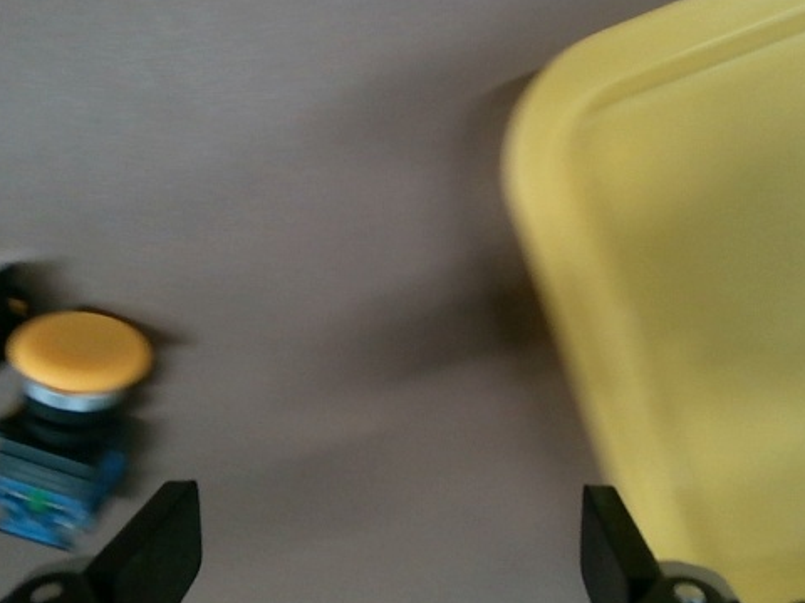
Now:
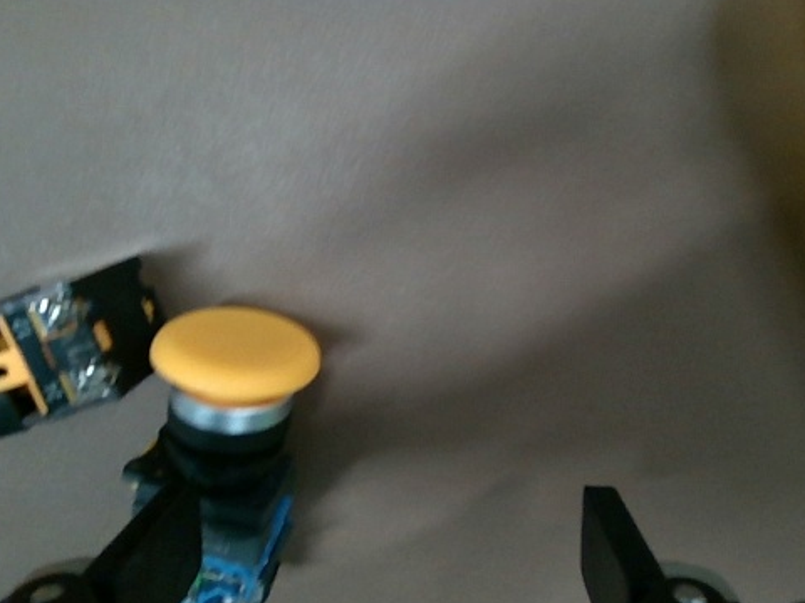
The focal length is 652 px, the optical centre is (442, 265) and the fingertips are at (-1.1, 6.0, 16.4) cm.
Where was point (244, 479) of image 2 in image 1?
[82, 441]
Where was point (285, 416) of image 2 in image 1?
[117, 402]
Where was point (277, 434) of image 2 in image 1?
[110, 413]
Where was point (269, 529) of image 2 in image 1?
[102, 476]
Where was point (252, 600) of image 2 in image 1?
[85, 525]
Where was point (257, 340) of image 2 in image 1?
[97, 347]
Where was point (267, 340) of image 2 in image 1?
[105, 348]
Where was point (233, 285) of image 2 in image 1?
[91, 293]
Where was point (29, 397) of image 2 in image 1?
out of view
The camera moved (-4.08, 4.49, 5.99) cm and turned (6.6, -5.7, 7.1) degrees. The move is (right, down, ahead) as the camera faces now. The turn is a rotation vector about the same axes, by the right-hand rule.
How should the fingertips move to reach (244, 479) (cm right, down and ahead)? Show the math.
Match in image 1: (82, 441)
Lens distortion: small
With the camera's turn undone = (82, 441) rotated by (-6.6, 5.7, -7.1) degrees = (178, 554)
Parallax in y = 554 - 479 = 75 px
Pixels from centre = 554 - 265 = 289 px
Depth = (focal length × move down - pixels from centre × move ahead) / parallax = (652 × 4.49 - 289 × 5.99) / 75 = (2927.48 - 1731.11) / 75 = 1196.37 / 75 = 16.0 cm
Right of the camera = (x - centre x) × depth / focal length = (244 - 442) × 16.0 / 652 = -4.9 cm
Down from the camera = (y - centre y) × depth / focal length = (479 - 265) × 16.0 / 652 = 5.3 cm
Offset = (right, down, depth) - fingertips = (-4.9, 5.3, 16.0) - (-1.1, 6.0, 16.4) = (-3.8, -0.7, -0.4) cm
Between the fingers? maybe
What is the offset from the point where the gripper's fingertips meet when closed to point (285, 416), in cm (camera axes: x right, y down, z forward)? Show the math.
Match in image 1: (117, 402)
Lens distortion: small
With the camera's turn undone = (117, 402) rotated by (-6.6, 5.7, -7.1) degrees = (208, 510)
Parallax in y = 510 - 416 = 94 px
Pixels from centre = 510 - 265 = 245 px
Depth = (focal length × move down - pixels from centre × move ahead) / parallax = (652 × 4.49 - 245 × 5.99) / 94 = (2927.48 - 1467.55) / 94 = 1459.93 / 94 = 15.5 cm
Right of the camera = (x - centre x) × depth / focal length = (285 - 442) × 15.5 / 652 = -3.7 cm
Down from the camera = (y - centre y) × depth / focal length = (416 - 265) × 15.5 / 652 = 3.6 cm
Offset = (right, down, depth) - fingertips = (-3.7, 3.6, 15.5) - (-1.1, 6.0, 16.4) = (-2.6, -2.4, -0.9) cm
Between the fingers? no
